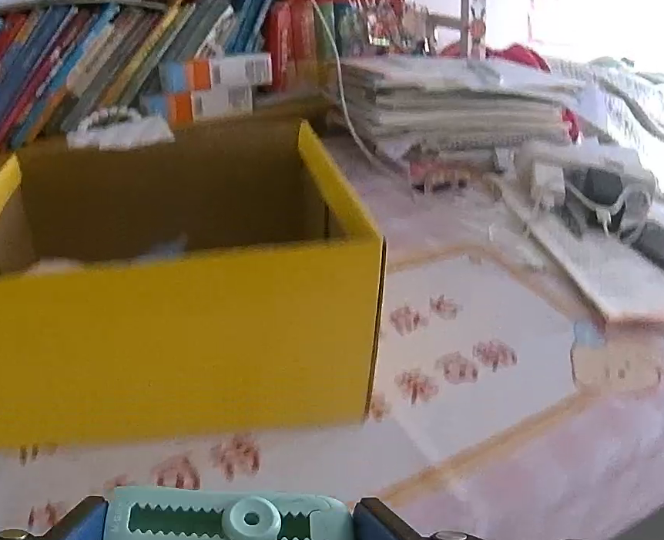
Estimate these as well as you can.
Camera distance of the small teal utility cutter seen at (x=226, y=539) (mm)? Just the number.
111
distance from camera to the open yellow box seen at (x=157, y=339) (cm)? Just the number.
27.5
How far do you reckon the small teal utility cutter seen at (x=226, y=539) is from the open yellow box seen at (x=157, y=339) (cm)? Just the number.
17.8
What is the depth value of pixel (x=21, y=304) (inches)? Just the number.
9.7
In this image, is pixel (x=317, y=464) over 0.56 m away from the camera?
Nope.
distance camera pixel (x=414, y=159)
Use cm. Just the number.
68.4
